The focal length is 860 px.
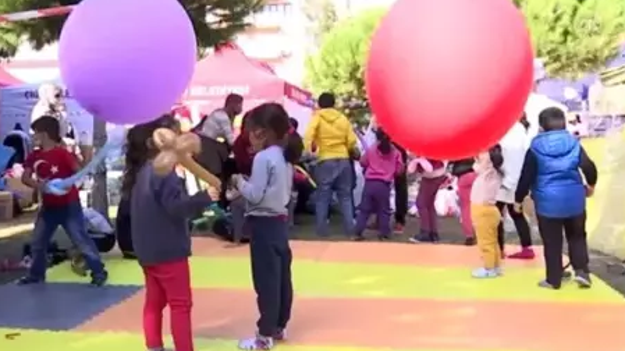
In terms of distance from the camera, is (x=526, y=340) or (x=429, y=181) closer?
(x=526, y=340)

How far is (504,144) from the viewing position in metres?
7.68

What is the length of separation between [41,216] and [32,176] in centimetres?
39

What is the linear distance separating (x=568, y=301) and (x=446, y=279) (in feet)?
3.83

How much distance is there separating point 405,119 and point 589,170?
155 inches

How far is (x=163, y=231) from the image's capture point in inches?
175

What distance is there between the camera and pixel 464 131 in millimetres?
3001

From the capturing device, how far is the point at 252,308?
598 centimetres

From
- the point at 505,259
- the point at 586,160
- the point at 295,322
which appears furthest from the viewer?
the point at 505,259

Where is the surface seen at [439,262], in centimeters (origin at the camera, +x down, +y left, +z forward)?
(81, -117, 804)

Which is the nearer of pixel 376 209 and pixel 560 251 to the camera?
pixel 560 251

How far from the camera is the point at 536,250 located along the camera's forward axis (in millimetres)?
8707

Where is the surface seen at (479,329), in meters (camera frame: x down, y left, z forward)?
(0.97, -1.05, 5.47)

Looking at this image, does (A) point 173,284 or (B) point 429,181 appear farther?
(B) point 429,181

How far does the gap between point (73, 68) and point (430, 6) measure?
1764 millimetres

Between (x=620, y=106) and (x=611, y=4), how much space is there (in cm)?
1705

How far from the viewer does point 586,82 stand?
23.2 metres

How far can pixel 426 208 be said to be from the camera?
9.53 metres

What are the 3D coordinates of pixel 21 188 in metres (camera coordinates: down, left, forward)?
(0.18, 3.98, 11.68)

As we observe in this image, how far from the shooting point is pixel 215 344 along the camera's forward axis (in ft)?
16.5

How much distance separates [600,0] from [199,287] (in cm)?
2229

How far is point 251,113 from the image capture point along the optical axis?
4864 millimetres

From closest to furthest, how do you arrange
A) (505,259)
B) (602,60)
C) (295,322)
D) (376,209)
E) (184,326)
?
(184,326) → (295,322) → (505,259) → (376,209) → (602,60)
